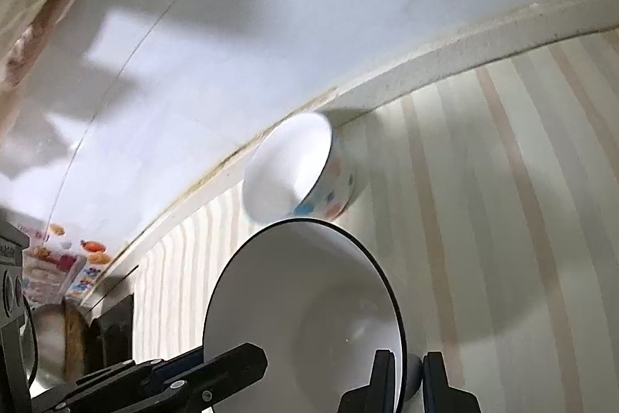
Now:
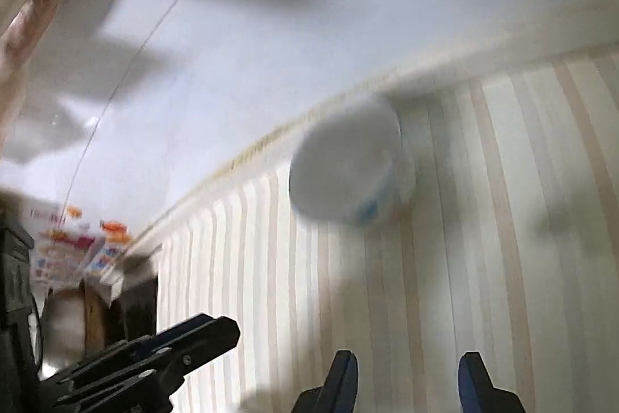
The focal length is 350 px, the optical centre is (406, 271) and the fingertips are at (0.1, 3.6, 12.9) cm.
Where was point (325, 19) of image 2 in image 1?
[271, 46]
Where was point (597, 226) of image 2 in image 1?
[513, 208]
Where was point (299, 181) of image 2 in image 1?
[253, 193]
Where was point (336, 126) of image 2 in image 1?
[284, 142]
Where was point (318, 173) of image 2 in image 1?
[269, 186]
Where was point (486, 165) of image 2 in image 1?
[412, 166]
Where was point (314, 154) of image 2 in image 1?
[266, 168]
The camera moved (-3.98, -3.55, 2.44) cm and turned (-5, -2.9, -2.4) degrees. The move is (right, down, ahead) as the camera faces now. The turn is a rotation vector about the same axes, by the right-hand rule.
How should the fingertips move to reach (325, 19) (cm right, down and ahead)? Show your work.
Same point in image 1: (271, 46)
Lens distortion: too large to triangulate
Depth: about 22.3 cm
Right of the camera: about -6.5 cm
Down from the camera: about -20.3 cm
Offset = (right, down, depth) - fingertips = (-6.5, -20.3, 22.3) - (0.1, 3.6, 12.9) = (-6.6, -23.9, 9.4) cm
Between the fingers? no
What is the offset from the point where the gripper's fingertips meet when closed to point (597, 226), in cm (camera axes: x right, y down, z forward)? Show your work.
Same point in image 1: (513, 208)
Lens distortion: too large to triangulate
Depth: about 22.3 cm
Right of the camera: about 13.7 cm
Down from the camera: about -3.2 cm
Offset = (right, down, depth) - fingertips = (13.7, -3.2, 22.3) - (0.1, 3.6, 12.9) = (13.6, -6.8, 9.4) cm
Between the fingers? no
